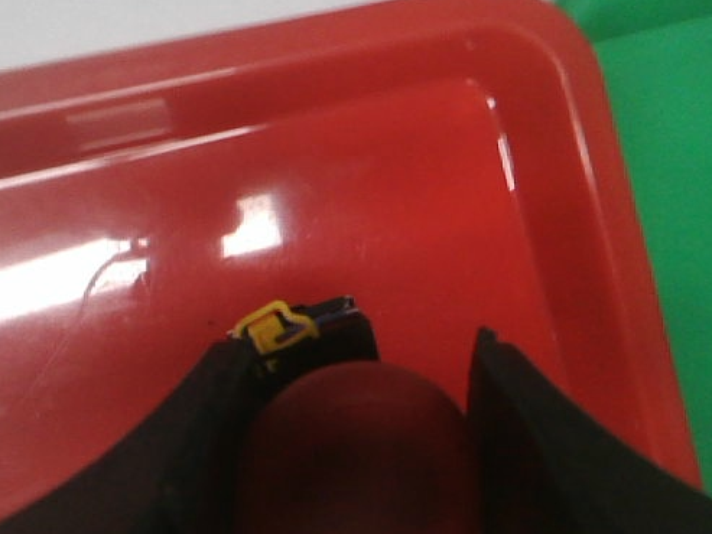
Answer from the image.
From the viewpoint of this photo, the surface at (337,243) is 23.0 cm away.
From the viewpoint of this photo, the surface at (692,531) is 6.7 cm away.
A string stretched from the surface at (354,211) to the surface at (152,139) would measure 6.7 cm.
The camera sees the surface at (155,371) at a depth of 22.0 cm.
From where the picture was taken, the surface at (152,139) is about 21.0 cm away.
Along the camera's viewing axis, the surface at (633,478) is 7.7 cm out.
